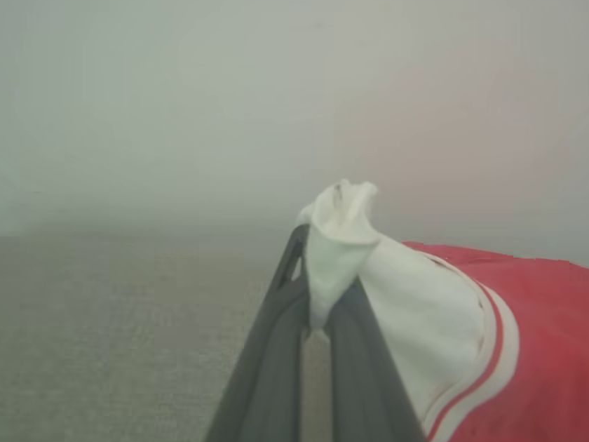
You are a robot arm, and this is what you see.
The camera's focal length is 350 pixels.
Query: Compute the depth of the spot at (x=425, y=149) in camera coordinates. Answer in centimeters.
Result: 40.0
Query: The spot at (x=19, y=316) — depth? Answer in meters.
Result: 0.260
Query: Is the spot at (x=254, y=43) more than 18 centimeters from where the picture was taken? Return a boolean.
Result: true
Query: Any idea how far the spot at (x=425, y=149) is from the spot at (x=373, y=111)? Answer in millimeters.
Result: 82
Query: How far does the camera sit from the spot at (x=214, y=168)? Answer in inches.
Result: 17.7
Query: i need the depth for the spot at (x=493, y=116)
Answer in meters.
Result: 0.367
